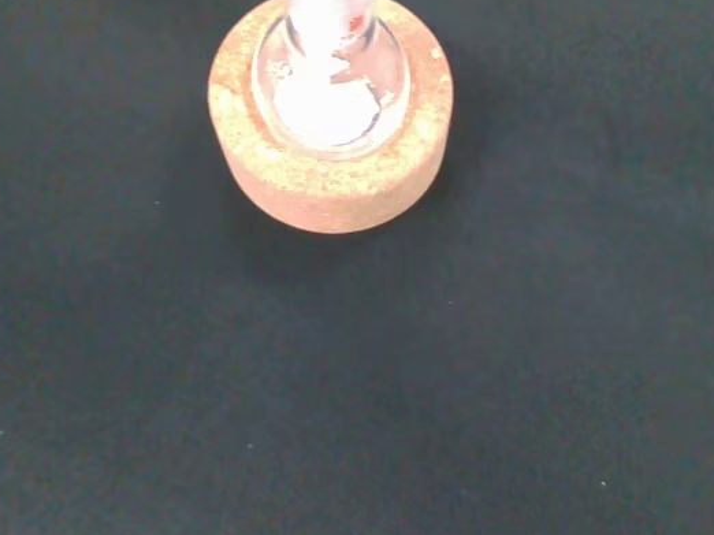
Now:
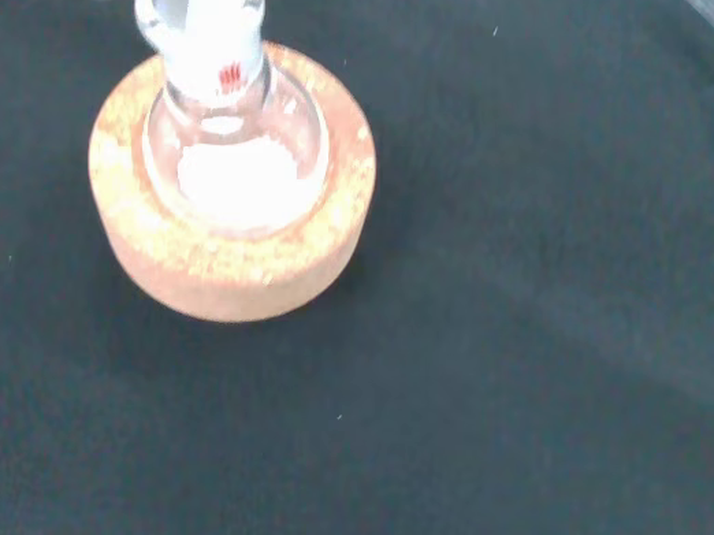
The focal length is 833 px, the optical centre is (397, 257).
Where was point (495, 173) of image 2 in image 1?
[560, 72]
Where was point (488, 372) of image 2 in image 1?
[574, 250]
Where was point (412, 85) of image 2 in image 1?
[474, 2]
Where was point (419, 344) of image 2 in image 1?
[509, 233]
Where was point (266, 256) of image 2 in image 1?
[369, 171]
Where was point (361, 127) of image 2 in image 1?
[434, 48]
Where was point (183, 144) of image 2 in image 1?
[288, 84]
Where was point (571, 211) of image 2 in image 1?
[634, 97]
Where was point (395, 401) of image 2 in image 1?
[495, 284]
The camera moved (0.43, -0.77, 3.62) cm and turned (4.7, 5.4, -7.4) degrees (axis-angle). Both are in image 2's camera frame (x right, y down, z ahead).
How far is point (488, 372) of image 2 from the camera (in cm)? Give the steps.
Match in image 1: (574, 250)
Lens distortion: small
Corrected for the turn = (574, 250) rotated by (-4.7, -5.4, 7.4) degrees = (489, 335)
Disparity in y = 335 - 372 = -37 px
Pixels from centre = 335 - 257 = 78 px
Depth = (focal length * move down - pixels from centre * move ahead) / disparity = (833 * (-0.77) - 78 * 3.62) / (-37) = (-641.41 - 282.36) / (-37) = -923.77 / (-37) = 25.0 cm
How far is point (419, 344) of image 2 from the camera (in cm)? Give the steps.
Match in image 1: (509, 233)
Lens distortion: small
Corrected for the turn = (509, 233) rotated by (-4.7, -5.4, 7.4) degrees = (428, 311)
Disparity in y = 311 - 344 = -33 px
Pixels from centre = 311 - 257 = 54 px
Depth = (focal length * move down - pixels from centre * move ahead) / disparity = (833 * (-0.77) - 54 * 3.62) / (-33) = (-641.41 - 195.48) / (-33) = -836.89 / (-33) = 25.4 cm
